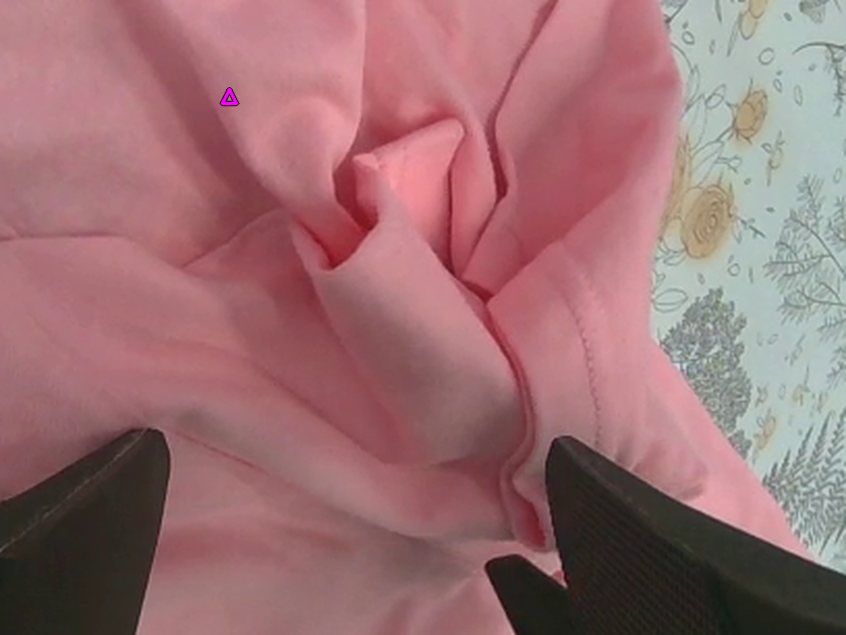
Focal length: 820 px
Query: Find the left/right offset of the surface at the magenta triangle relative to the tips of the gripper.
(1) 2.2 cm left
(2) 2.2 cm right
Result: (1) 2.2 cm left
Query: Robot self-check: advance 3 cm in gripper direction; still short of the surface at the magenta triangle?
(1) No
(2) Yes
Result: (2) Yes
